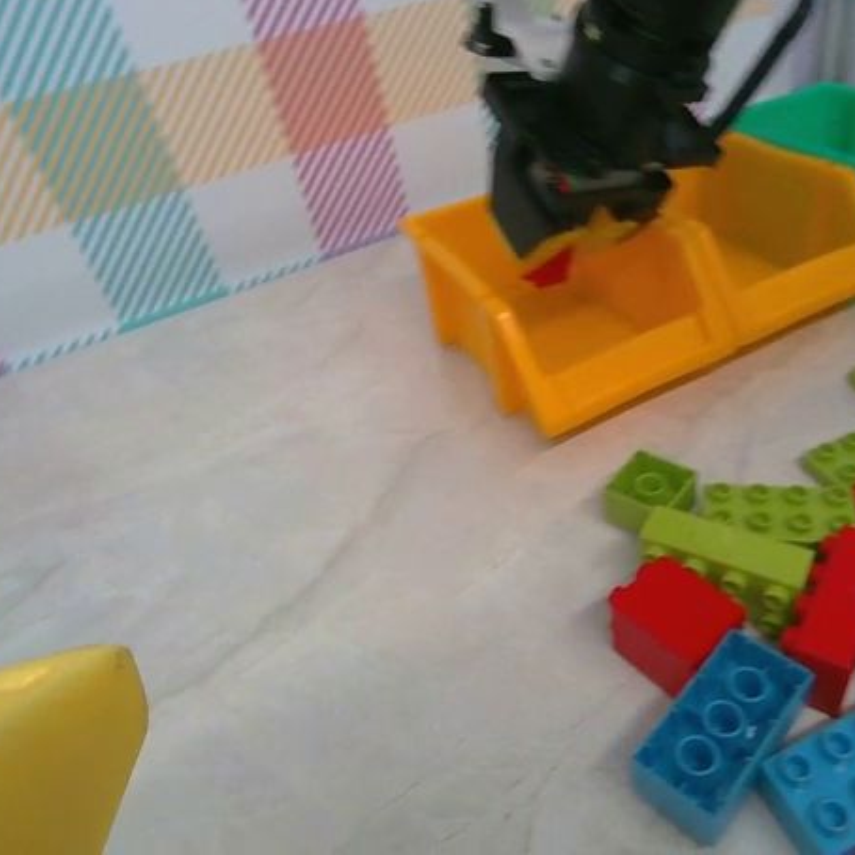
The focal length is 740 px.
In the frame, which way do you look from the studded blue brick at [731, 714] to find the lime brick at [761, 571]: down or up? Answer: up
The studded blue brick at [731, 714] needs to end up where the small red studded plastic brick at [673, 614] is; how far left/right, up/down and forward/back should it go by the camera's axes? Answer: left: 0.6 in / up: 1.1 in / forward: 0.8 in
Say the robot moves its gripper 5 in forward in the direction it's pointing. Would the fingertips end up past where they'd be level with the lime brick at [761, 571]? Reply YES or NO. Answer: NO
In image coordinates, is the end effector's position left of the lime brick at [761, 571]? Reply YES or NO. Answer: YES
